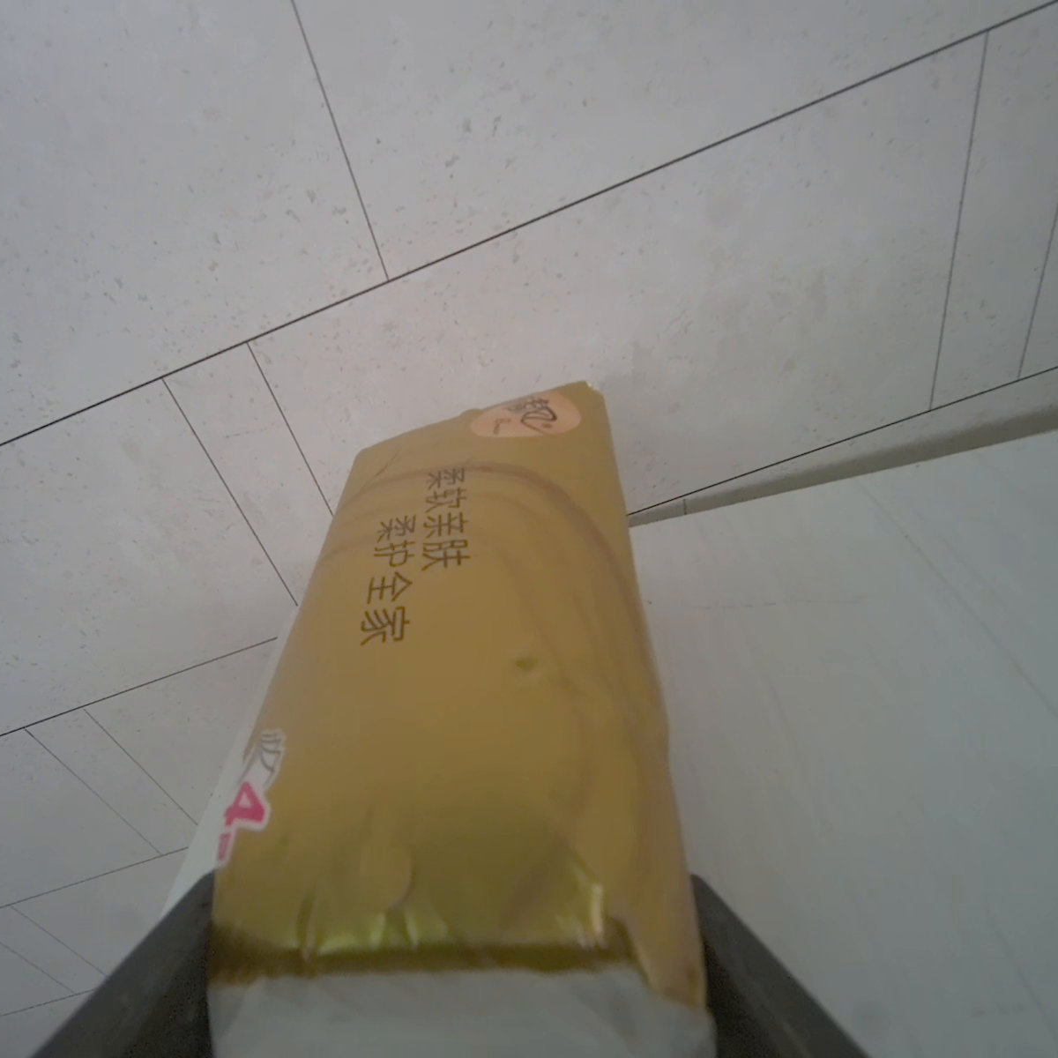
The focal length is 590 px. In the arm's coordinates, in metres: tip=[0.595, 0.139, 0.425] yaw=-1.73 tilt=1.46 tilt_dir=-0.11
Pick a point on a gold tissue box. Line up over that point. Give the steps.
Gold tissue box: pixel (488, 698)
Where the gripper would land: (449, 898)
Offset right in the picture ≈ 0.015 m
Offset up in the picture ≈ 0.015 m
Picture right, in the arm's axes = (cos(yaw), sin(yaw)) = (cos(-1.73), sin(-1.73)) = (-0.159, -0.987)
Picture up, in the arm's axes = (-sin(yaw), cos(yaw)) = (0.987, -0.159)
Move = offset right · picture right + offset up · picture up = 0.015 · (-0.159, -0.987) + 0.015 · (0.987, -0.159) = (0.012, -0.017) m
Target = tip + move = (0.595, 0.139) + (0.012, -0.017) = (0.607, 0.122) m
Length of the move = √(0.012² + (-0.017)²) = 0.021 m
Lined up already (within 0.02 m)? 0.021 ≥ 0.02, so no
